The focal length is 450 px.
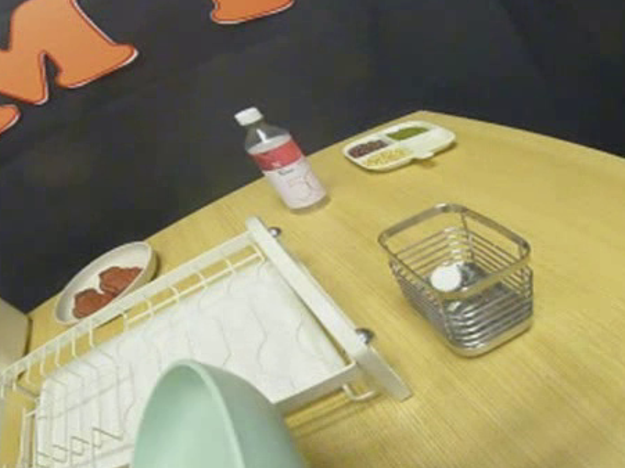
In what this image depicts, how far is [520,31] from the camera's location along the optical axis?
34.13 inches

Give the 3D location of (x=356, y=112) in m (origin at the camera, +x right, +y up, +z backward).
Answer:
(0.090, 0.283, -0.886)

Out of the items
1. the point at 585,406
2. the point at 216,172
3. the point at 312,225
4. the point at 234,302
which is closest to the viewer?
the point at 585,406

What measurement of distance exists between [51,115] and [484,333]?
753mm

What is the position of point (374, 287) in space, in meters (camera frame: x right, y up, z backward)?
(0.058, -0.056, -0.419)

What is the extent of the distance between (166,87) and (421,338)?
64.9cm

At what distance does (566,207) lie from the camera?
1.313 ft

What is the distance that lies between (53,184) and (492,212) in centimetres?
71.7

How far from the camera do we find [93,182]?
768 millimetres

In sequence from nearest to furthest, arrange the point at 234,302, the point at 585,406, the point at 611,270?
the point at 585,406, the point at 611,270, the point at 234,302

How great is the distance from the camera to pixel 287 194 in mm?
609

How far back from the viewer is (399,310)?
14.98 inches

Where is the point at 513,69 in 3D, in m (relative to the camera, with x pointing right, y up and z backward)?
(0.461, 0.460, -0.925)

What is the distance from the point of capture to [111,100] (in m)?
0.710

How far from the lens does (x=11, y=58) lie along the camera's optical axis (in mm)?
595

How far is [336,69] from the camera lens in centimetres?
82.3

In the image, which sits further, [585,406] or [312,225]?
[312,225]

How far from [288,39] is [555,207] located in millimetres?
582

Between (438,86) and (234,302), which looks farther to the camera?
(438,86)

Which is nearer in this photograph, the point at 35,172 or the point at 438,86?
the point at 35,172

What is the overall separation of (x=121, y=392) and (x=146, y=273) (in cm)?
22.3

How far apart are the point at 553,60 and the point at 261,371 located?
101.8 cm

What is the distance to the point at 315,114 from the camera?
0.860 metres
